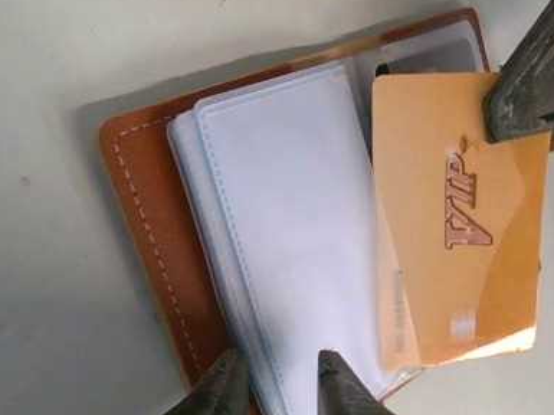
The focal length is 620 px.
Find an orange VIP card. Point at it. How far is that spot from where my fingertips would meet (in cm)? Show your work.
Where the fingertips would meet: pixel (280, 365), depth: about 14.9 cm
Orange VIP card: pixel (459, 182), depth: about 18.0 cm
Ahead = object depth - fingertip depth = 18.0 - 14.9 = 3.1 cm
Right of the fingertips: about 5.2 cm
Down from the fingertips: about -5.0 cm
Distance = sqrt(ahead^2 + right^2 + down^2) = sqrt(3.1^2 + 5.2^2 + (-5.0)^2) = 7.9 cm
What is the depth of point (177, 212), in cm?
13.9
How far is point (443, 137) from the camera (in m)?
0.176
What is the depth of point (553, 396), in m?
0.271
